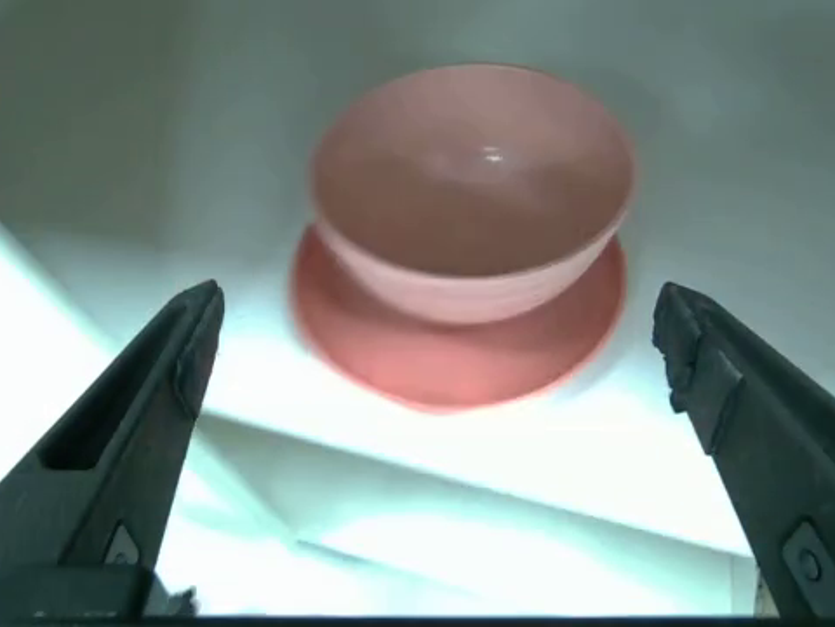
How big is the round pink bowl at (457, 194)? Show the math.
Actual size ≈ 12.9 cm
Edge pixels: (313, 194), (628, 194)
Size in pixels = 628 - 313 = 315 px
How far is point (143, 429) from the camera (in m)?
0.08
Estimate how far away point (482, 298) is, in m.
0.22
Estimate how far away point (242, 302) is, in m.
0.30
